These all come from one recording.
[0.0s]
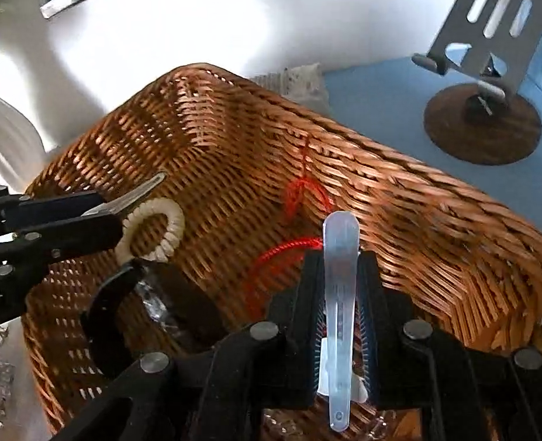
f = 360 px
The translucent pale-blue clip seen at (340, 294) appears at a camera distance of 4.3 inches.
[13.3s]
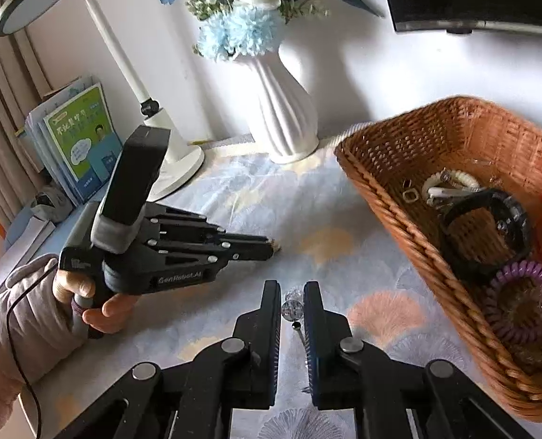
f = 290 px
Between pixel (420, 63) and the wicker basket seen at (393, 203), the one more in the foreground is the wicker basket seen at (393, 203).
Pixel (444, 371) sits 2.4 inches from the camera.
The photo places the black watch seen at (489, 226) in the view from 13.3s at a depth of 7.2 inches.
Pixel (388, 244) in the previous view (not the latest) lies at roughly 6.3 inches from the camera.
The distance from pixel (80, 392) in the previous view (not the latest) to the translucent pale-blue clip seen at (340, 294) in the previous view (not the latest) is 5.3 inches.
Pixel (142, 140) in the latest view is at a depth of 6.5 inches.
